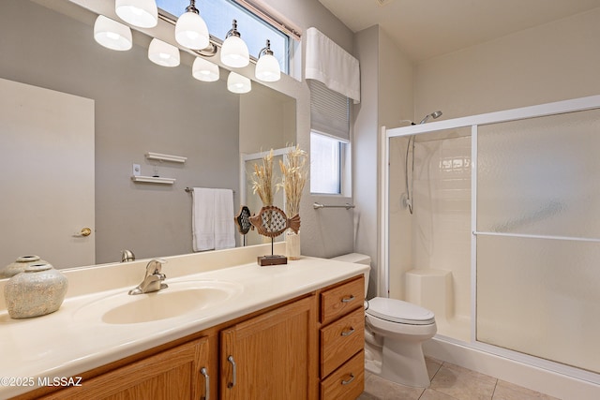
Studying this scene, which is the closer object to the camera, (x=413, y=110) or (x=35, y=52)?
(x=35, y=52)

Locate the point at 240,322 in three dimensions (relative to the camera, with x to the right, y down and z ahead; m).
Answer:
(-0.20, 0.40, 0.94)

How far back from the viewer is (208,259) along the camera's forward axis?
56.9 inches

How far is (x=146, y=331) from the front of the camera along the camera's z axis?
0.74 meters

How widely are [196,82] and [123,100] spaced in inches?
15.0

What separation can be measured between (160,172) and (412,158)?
239cm

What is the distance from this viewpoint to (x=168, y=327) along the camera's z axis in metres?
0.76

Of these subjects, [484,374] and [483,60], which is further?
[483,60]

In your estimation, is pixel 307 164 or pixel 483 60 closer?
pixel 307 164

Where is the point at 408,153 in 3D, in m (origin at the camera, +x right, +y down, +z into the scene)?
(1.06, -0.46, 2.81)

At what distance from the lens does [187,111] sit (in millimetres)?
1420

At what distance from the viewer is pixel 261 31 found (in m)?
1.89

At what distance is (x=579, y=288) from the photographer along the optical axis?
1.89m

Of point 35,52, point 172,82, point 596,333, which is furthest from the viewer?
point 596,333

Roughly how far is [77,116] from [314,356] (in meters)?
1.35

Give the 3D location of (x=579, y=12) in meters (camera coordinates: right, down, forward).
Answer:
(2.23, -1.49, 2.28)

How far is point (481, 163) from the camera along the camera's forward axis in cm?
208

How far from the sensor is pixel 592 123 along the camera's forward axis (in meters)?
1.75

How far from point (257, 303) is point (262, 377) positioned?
0.90 feet

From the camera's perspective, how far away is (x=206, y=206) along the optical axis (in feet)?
4.85

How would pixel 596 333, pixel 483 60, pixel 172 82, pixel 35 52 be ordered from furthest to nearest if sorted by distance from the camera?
1. pixel 483 60
2. pixel 596 333
3. pixel 172 82
4. pixel 35 52

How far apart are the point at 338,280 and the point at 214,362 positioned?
67 centimetres

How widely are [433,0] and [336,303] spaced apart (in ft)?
7.62
